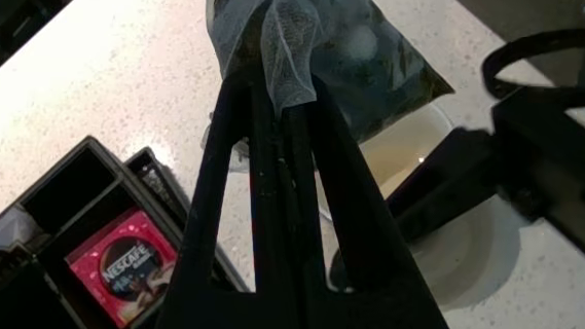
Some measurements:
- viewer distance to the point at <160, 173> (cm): 52.9
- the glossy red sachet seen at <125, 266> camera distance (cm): 46.1
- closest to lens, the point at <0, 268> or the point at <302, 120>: point at <302, 120>
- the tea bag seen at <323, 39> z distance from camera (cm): 12.4
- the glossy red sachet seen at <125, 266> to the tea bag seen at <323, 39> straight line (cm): 36.9
